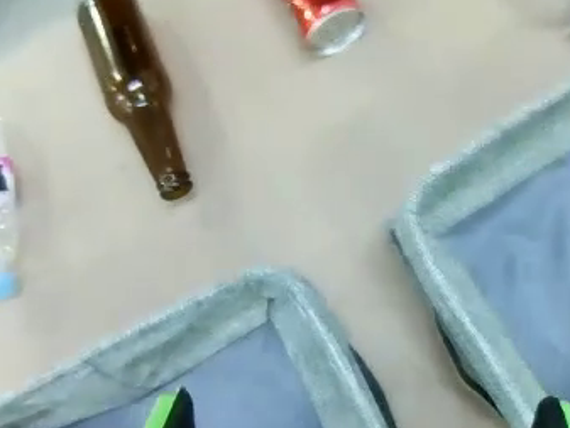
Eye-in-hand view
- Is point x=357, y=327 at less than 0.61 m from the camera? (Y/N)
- Y.
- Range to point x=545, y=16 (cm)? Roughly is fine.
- Approximately 46 cm.
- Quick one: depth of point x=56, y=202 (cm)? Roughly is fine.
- Approximately 49 cm.
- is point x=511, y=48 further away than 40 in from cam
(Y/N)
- N.
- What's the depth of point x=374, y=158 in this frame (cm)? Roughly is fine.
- Approximately 46 cm.
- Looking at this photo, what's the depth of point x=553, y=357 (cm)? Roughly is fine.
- Approximately 40 cm.
